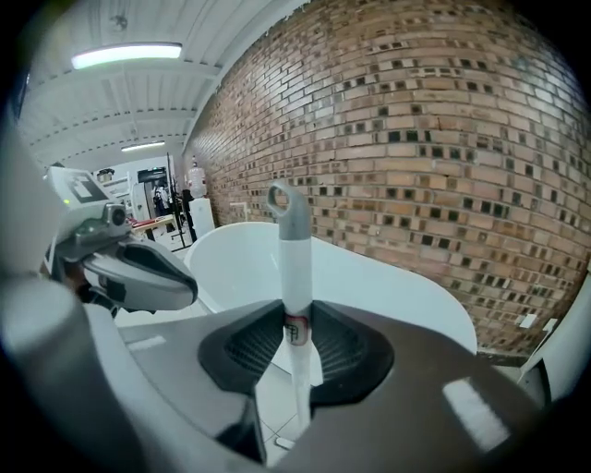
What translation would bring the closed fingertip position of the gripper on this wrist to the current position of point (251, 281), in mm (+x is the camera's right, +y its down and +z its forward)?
(-292, 253, 722)

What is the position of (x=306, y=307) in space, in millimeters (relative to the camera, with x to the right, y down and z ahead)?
(5, 56, 98)

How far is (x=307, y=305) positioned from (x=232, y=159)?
162.2 centimetres

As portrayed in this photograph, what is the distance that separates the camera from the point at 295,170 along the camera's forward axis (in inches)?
32.26

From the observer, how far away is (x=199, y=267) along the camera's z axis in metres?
0.557

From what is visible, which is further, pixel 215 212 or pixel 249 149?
pixel 215 212

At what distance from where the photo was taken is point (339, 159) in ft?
2.047

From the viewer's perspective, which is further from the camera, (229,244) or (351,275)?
(229,244)

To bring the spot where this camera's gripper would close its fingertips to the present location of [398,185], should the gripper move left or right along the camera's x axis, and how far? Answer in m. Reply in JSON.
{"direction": "right", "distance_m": 0.416}

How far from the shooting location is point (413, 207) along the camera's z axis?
1.559 feet

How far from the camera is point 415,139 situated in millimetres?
388

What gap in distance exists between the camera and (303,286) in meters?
0.097

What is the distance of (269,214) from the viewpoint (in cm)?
112.0

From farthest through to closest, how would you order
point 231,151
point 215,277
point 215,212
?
point 215,212 → point 231,151 → point 215,277

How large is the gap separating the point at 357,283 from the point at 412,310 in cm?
26.6

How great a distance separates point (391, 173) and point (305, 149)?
480 millimetres

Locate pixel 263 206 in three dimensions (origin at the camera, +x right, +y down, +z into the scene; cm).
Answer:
(-29.8, -22.1, 113.9)

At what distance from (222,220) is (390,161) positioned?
2.149 metres

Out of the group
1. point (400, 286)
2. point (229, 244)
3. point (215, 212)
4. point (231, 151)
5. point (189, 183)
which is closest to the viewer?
point (400, 286)

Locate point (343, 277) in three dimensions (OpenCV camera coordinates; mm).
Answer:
(221, 222, 656)

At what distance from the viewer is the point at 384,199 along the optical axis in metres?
0.545

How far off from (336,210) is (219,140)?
5.599 ft

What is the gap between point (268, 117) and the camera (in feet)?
2.708

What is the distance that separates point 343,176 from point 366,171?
0.365 ft

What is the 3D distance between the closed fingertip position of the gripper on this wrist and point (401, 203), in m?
0.614

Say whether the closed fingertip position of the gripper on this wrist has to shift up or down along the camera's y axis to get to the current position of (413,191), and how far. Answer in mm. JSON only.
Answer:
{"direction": "up", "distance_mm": 218}
